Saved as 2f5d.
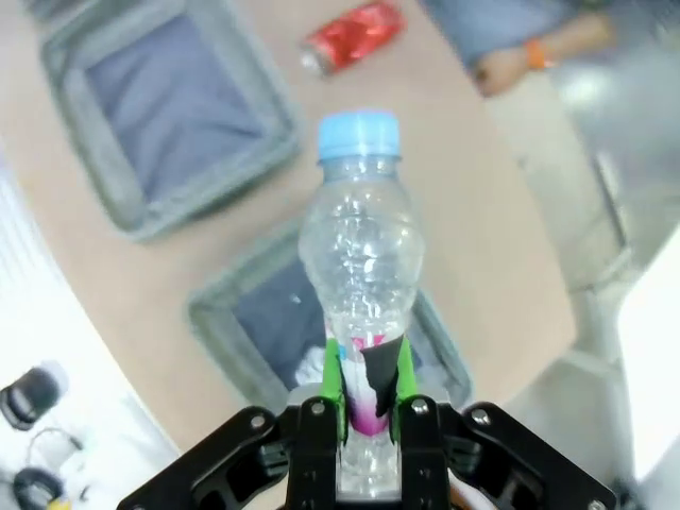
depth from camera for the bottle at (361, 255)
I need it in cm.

Maybe 13.0 cm.

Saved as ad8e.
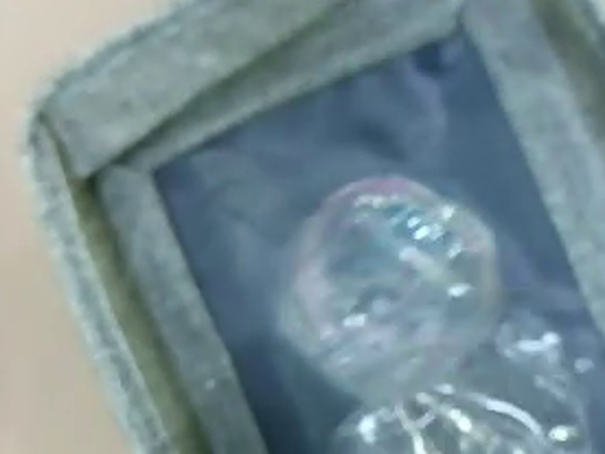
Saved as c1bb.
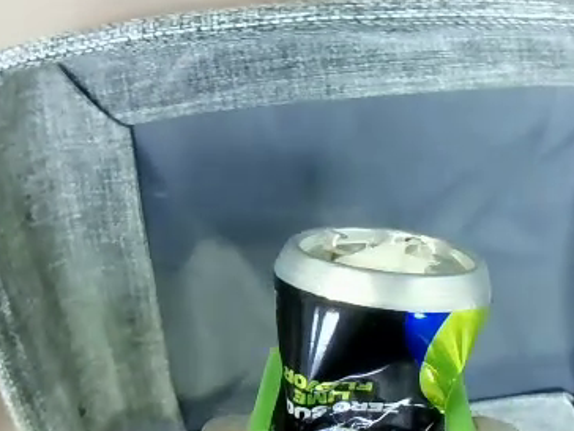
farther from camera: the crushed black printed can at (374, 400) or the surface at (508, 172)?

The surface at (508, 172).

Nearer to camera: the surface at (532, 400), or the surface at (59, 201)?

The closer one is the surface at (59, 201).

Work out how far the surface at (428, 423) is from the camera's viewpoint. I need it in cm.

About 11.4 cm from the camera.

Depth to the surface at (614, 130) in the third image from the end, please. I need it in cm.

Roughly 155.3 cm from the viewpoint.

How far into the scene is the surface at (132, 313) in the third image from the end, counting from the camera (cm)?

It's 42.5 cm away.

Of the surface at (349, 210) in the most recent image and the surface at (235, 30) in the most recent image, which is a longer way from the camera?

The surface at (349, 210) in the most recent image is farther.

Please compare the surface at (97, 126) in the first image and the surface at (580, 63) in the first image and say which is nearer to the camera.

The surface at (97, 126) in the first image is nearer.

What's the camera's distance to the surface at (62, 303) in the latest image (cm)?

The surface at (62, 303) in the latest image sits about 22.2 cm away.

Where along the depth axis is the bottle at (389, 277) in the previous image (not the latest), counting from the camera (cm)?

Around 34.1 cm.

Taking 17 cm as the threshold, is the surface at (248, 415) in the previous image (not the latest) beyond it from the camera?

yes

